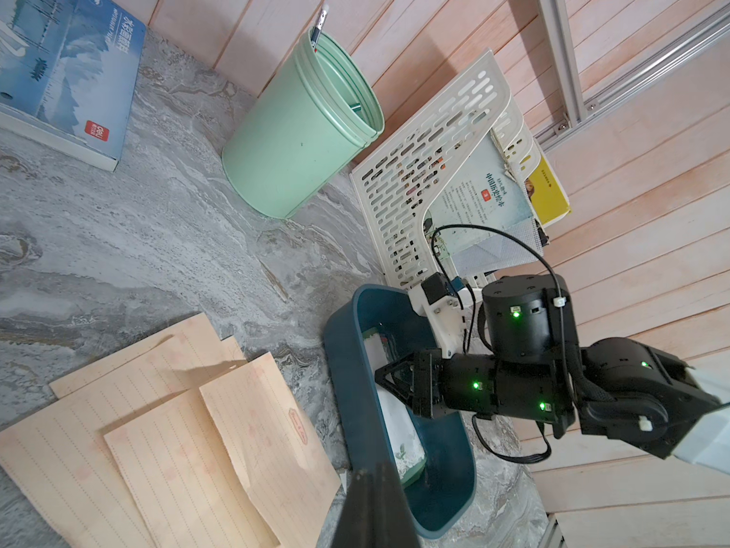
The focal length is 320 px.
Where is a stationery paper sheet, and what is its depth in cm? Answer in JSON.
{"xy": [281, 462], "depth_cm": 25.4}
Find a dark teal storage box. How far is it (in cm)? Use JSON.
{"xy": [441, 494], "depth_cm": 36.7}
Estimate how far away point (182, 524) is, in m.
0.196
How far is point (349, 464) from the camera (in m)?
0.330
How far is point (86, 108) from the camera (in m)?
0.254
